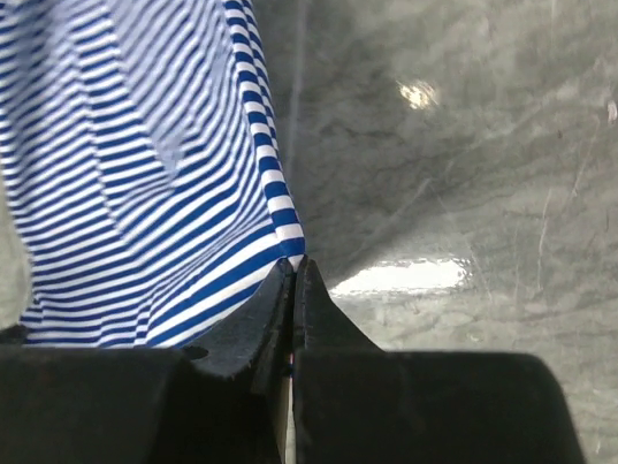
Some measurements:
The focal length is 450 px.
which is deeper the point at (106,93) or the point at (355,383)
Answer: The point at (106,93).
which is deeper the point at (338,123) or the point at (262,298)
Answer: The point at (338,123).
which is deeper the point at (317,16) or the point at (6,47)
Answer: The point at (6,47).
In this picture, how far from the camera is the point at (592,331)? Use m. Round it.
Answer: Approximately 0.21 metres.
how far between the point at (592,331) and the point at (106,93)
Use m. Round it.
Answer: Approximately 0.33 metres.
